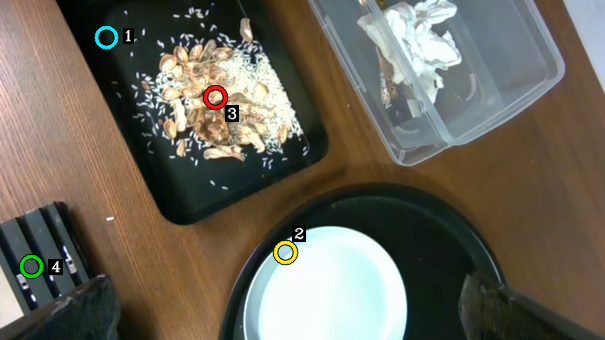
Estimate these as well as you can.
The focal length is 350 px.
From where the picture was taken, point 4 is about 30.8 cm away.
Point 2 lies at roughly 38.8 cm from the camera.
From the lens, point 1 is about 36.0 cm away.
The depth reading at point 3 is 38.2 cm.
